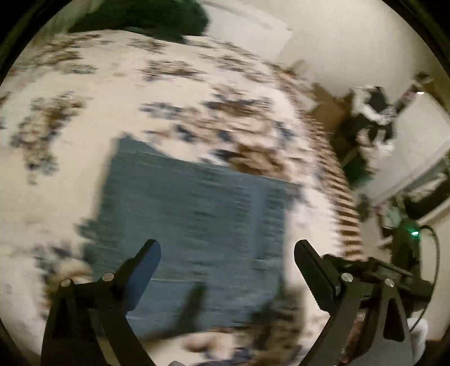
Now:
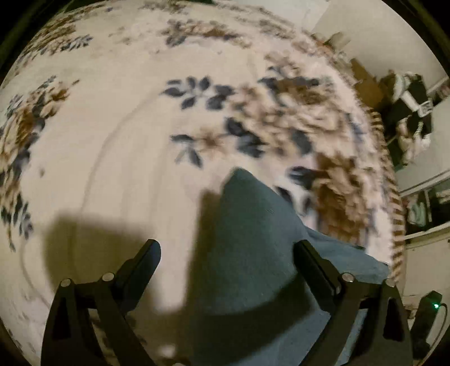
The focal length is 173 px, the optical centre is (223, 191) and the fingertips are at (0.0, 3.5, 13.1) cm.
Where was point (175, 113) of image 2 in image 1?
[146, 120]
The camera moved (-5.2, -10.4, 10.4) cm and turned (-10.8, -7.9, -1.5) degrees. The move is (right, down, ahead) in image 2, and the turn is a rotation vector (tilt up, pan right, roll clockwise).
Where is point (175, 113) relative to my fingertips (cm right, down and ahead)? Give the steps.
Same point in image 1: (146, 120)
Lens distortion: too large to triangulate
Estimated depth ≈ 15.6 cm
Right of the camera ≈ -4.8 cm
Down from the camera ≈ -7.8 cm
From the fingertips = (right, down, depth) - fingertips = (-4.8, -7.8, 15.6) - (0.0, 3.5, 13.1) = (-4.8, -11.3, 2.5) cm
Between the fingers? no
